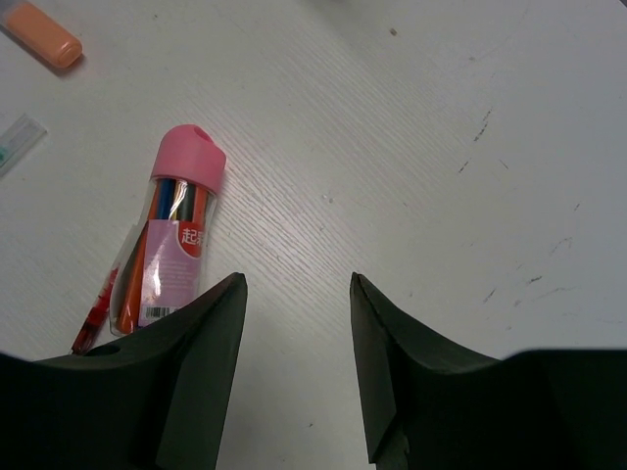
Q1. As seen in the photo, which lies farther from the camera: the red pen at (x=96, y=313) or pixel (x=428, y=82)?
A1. That's pixel (x=428, y=82).

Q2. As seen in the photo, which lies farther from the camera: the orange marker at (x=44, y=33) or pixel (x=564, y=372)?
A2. That's the orange marker at (x=44, y=33).

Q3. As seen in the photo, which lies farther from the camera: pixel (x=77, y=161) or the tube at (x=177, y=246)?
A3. That's pixel (x=77, y=161).

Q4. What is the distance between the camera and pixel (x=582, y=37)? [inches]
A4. Maybe 14.2 inches.

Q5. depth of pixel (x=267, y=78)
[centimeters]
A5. The depth is 28.9 centimeters.

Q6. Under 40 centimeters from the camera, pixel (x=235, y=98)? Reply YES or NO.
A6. YES

